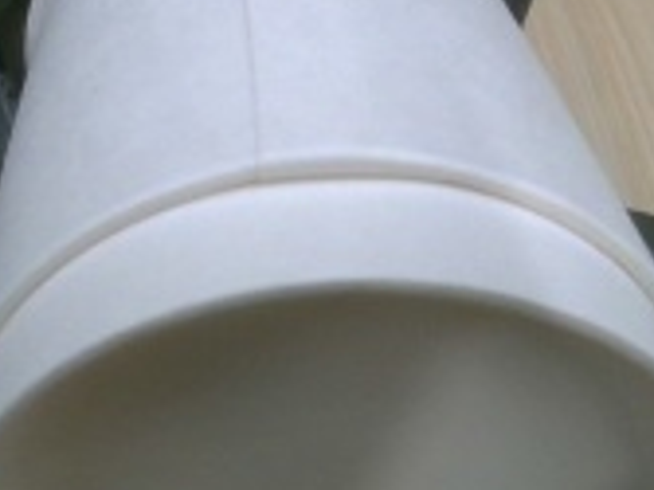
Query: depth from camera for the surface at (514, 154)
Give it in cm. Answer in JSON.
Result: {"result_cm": 6.8}
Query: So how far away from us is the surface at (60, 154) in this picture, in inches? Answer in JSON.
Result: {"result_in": 2.8}
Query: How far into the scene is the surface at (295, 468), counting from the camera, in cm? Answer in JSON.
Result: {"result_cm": 6.7}
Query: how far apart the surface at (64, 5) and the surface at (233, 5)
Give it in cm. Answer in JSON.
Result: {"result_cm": 2.6}
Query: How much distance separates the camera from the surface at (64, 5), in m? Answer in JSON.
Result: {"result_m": 0.091}
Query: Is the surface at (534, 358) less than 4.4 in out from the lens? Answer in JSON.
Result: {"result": true}
